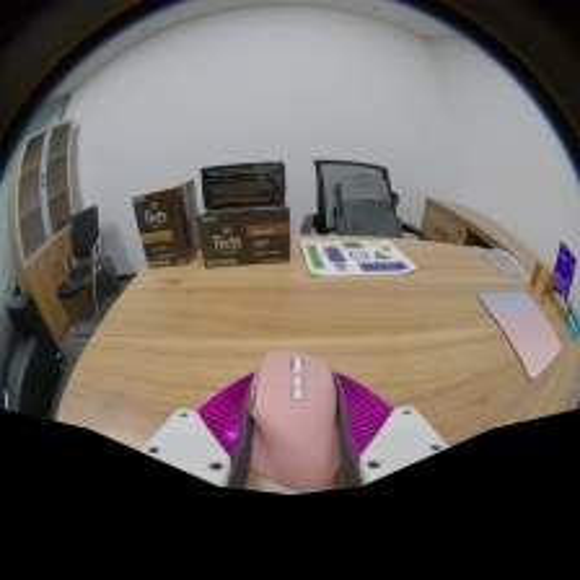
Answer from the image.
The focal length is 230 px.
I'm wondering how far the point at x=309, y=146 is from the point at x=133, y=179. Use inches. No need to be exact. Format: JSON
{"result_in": 53}
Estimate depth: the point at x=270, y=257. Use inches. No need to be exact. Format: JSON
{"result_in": 15}
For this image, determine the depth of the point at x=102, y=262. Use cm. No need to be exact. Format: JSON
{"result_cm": 136}
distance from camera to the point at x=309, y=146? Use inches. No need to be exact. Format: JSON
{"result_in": 51}
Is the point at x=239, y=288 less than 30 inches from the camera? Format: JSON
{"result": true}
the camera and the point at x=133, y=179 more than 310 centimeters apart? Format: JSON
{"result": false}
